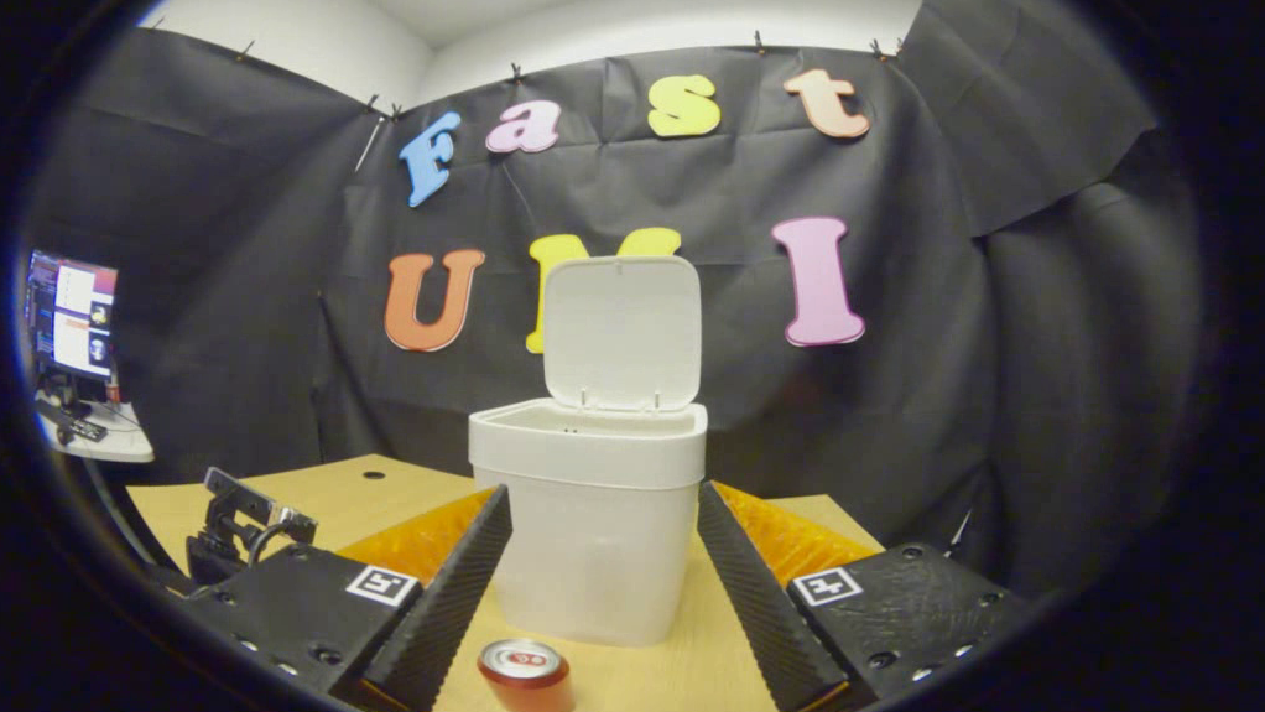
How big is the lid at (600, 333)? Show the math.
Physical size ≈ 19.4 cm
Endpoints: (543, 333), (701, 333)
Size in pixels = 701 − 543 = 158 px
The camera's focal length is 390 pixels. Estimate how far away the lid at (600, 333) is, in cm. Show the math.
Distance = focal length × physical size ÷ size in pixels = 390 × 19.4 ÷ 158 = 47.9 cm
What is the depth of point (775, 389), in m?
0.713
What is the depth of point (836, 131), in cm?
74.3
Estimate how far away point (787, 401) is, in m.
0.703
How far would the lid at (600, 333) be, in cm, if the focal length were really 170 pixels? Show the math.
Distance = focal length × physical size ÷ size in pixels = 170 × 19.4 ÷ 158 = 20.9 cm
